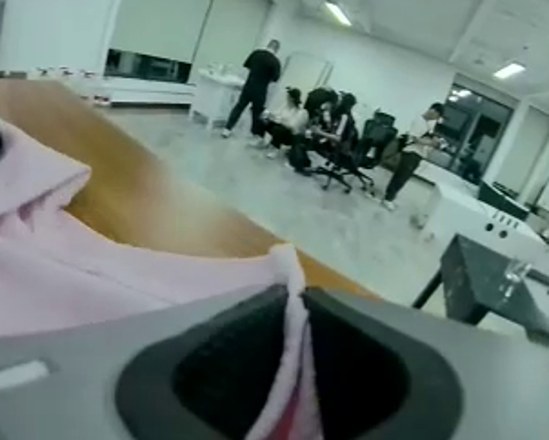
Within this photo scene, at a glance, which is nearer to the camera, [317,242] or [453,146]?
[317,242]

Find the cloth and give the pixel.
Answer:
(279, 388)

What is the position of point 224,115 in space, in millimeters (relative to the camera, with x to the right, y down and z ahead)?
(-818, -1625, 4099)

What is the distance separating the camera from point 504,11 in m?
1.925

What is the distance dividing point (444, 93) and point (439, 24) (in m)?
1.510

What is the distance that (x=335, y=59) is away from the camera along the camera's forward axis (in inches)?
194.02

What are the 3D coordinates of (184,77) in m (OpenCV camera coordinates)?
(-1.675, -2.483, 4.371)

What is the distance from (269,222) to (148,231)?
2.164 m

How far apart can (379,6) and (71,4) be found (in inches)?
178.60

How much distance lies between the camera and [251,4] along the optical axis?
4.397m

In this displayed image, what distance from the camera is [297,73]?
526.3 cm

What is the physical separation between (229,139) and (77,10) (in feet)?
8.580

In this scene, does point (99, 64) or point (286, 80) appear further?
point (286, 80)

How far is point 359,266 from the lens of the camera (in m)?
2.233

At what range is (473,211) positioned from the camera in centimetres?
273.9

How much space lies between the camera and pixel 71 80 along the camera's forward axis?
2.502 meters

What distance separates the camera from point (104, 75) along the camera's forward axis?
10.166 ft

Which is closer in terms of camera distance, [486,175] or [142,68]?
[142,68]
